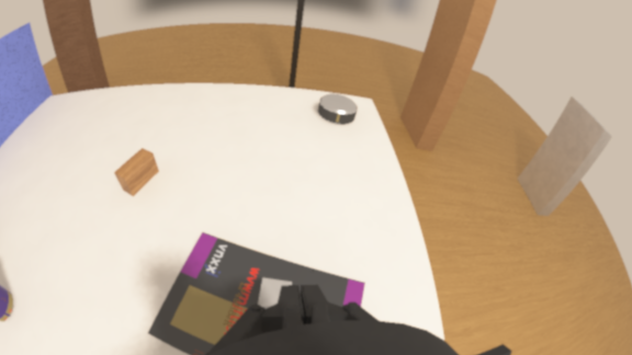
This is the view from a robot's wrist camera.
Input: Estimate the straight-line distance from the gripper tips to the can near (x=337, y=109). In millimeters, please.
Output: 445
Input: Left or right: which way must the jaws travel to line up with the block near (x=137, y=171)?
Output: left
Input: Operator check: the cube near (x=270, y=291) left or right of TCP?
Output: left
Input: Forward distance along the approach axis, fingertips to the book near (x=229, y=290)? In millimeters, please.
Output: 125
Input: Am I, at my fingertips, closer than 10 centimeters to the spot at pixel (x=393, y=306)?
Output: no
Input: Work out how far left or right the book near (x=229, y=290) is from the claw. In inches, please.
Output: 3 to the left
